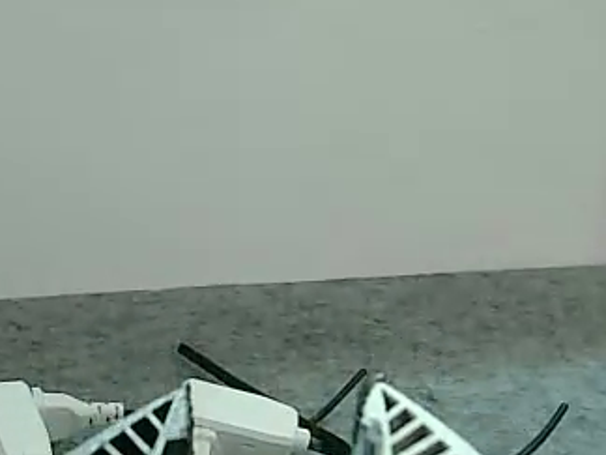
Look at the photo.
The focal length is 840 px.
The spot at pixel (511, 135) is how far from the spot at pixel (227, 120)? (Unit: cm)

about 18.8 centimeters

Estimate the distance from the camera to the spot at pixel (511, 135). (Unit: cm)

about 55.5 centimeters

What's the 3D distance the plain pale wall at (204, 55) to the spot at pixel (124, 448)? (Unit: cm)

about 37.9 centimeters

